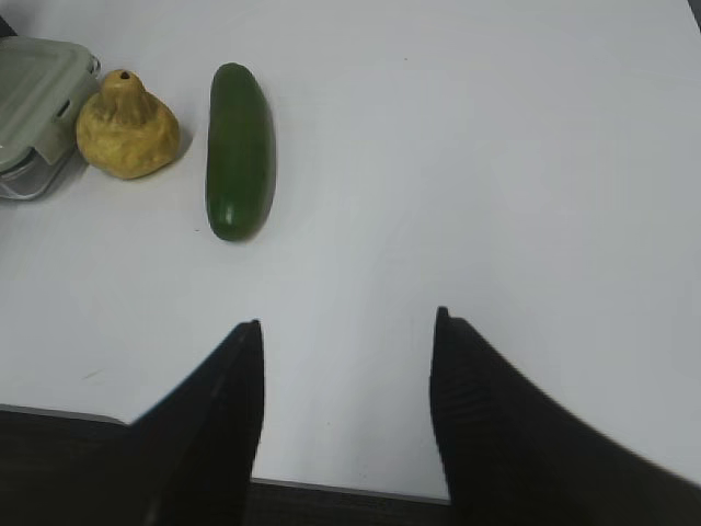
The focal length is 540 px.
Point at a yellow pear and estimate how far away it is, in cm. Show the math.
Pixel: (127, 132)
Opposite edges: (92, 164), (158, 100)
Span in the image = √((158 - 92)² + (164 - 100)²) = 92 px
Physical span ≈ 6.9 cm
Distance = focal length · physical span / span in the image = 540 · 6.9 / 92 = 40.5 cm
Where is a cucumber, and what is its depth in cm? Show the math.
Pixel: (239, 191)
Opposite edges: (208, 151), (274, 154)
Span in the image = √((274 - 208)² + (154 - 151)²) = 66 px
Physical span ≈ 5.1 cm
Distance = focal length · physical span / span in the image = 540 · 5.1 / 66 = 41.7 cm
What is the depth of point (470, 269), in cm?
38.2
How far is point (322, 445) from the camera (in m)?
0.32
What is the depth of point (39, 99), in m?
0.41
